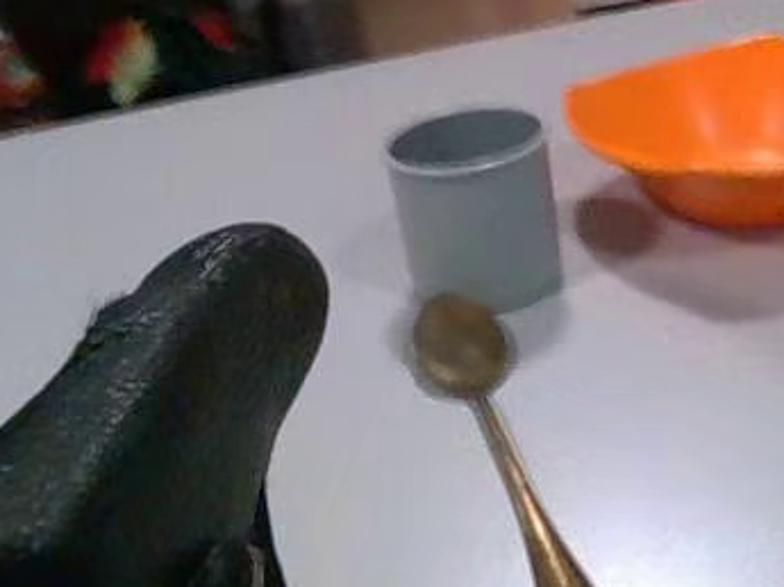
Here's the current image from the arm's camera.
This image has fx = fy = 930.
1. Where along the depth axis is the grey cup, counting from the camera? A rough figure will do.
42 centimeters
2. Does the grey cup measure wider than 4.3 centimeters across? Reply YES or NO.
YES
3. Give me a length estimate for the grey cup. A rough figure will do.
10 centimeters
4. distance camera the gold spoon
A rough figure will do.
35 centimeters
